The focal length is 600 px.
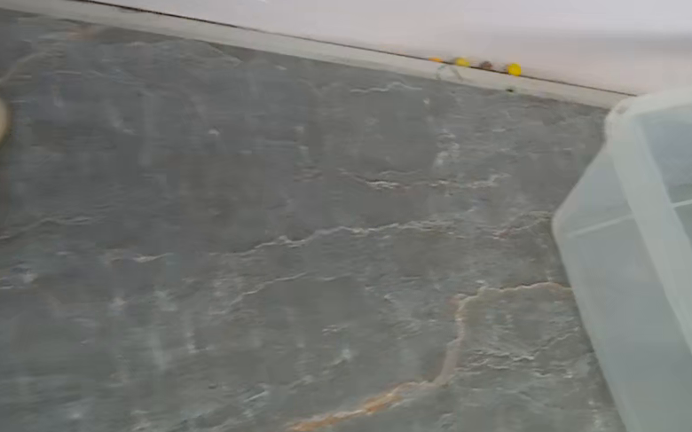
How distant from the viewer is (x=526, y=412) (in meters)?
0.284

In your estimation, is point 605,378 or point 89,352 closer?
point 89,352

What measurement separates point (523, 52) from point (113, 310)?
27.6cm

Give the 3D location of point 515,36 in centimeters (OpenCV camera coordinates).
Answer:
(10.8, -10.3, 37.2)

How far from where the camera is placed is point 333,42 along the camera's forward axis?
14.66 inches

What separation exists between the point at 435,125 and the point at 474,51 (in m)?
0.060

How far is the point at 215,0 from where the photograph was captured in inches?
14.06

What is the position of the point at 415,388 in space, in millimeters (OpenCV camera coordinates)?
(35, 79, 281)

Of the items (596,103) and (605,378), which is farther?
(596,103)

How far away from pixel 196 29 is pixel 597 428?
0.294 meters

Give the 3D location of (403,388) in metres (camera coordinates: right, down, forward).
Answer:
(0.029, 0.078, 0.280)

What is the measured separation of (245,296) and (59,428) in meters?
0.088

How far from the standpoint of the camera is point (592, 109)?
0.386 metres

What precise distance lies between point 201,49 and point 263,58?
3.2 cm

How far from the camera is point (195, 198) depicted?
1.009ft

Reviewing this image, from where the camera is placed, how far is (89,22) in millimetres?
342

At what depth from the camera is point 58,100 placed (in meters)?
0.318

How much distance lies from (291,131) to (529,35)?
6.34 inches

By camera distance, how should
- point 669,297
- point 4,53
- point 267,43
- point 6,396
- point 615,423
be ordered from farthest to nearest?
1. point 267,43
2. point 4,53
3. point 615,423
4. point 6,396
5. point 669,297

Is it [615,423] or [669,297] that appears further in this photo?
[615,423]

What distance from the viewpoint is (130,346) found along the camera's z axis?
27.1 centimetres

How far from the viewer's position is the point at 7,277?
27.6 cm

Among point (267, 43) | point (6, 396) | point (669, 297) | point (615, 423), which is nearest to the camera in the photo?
point (669, 297)
